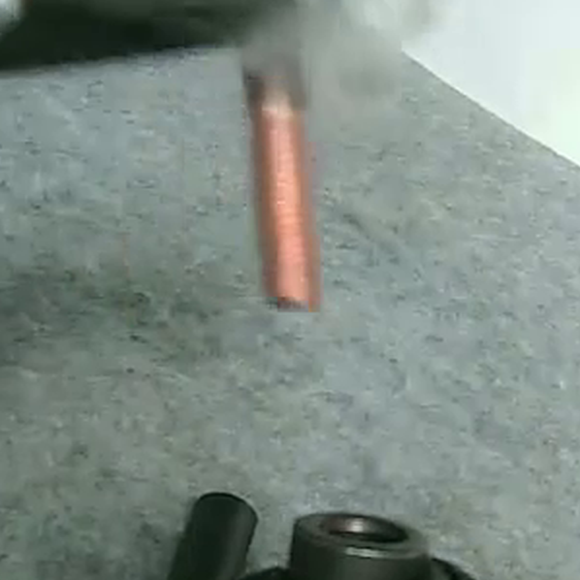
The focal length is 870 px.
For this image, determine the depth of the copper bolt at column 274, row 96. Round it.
About 5 in.
